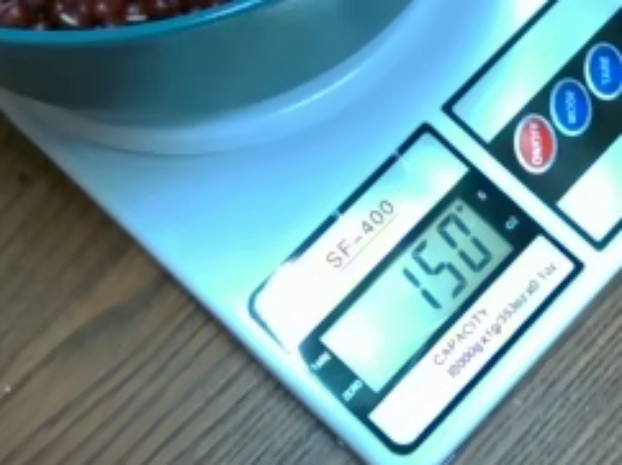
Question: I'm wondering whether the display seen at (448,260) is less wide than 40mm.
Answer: Yes.

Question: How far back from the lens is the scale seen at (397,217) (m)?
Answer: About 0.214m from the camera.

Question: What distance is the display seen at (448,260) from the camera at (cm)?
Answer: Roughly 21.3cm.

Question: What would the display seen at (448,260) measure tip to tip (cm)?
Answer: around 5.1cm

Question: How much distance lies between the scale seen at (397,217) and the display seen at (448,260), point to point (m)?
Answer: It's about 0.017m.

